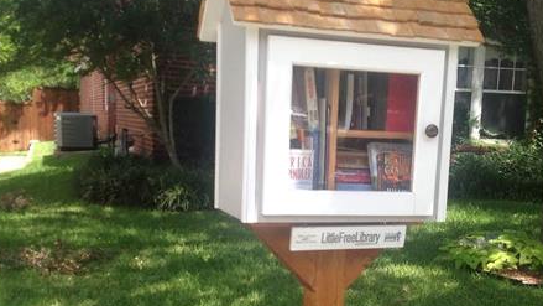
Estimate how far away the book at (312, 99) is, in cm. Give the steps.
Edge pixels: (308, 68), (314, 130)
True span ≈ 20.0 cm
Span in pixels = √((314 - 308)² + (130 - 68)²) = 62 px
Focal length ≈ 750 px
Distance = focal length × true span / span in pixels = 750 × 20.0 / 62 = 241.9 cm
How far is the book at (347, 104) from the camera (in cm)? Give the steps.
Edge pixels: (349, 72), (346, 130)
True span ≈ 18.8 cm
Span in pixels = √((349 - 346)² + (130 - 72)²) = 58 px
Distance = focal length × true span / span in pixels = 750 × 18.8 / 58 = 243.1 cm
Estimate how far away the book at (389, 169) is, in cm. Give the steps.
Edge pixels: (389, 142), (389, 191)
True span ≈ 16.2 cm
Span in pixels = 191 - 142 = 49 px
Distance = focal length × true span / span in pixels = 750 × 16.2 / 49 = 248.0 cm
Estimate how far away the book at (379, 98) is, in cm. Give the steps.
Edge pixels: (378, 72), (377, 129)
True span ≈ 18.9 cm
Span in pixels = √((378 - 377)² + (129 - 72)²) = 57 px
Distance = focal length × true span / span in pixels = 750 × 18.9 / 57 = 248.7 cm
